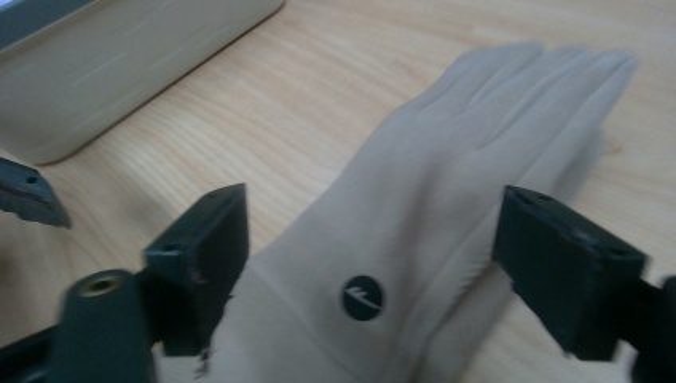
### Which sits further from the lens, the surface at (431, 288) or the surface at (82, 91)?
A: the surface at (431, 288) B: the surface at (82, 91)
B

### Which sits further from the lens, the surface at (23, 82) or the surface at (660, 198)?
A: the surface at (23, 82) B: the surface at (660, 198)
A

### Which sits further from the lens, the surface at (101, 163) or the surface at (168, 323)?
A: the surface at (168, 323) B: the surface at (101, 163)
B

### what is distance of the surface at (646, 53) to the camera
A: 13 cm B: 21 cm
B

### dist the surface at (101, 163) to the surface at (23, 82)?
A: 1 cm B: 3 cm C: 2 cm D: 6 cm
D

